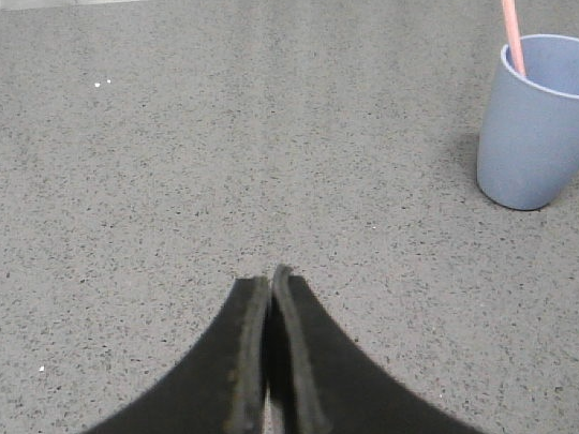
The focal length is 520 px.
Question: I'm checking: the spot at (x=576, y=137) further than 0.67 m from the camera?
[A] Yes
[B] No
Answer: B

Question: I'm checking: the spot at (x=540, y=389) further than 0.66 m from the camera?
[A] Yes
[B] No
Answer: B

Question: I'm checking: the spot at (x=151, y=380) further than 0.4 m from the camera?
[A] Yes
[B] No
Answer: B

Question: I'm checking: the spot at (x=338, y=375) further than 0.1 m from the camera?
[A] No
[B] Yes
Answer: A

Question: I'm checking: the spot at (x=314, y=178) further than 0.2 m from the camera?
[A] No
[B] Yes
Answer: B

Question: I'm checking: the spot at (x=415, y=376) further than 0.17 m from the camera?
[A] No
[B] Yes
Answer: B

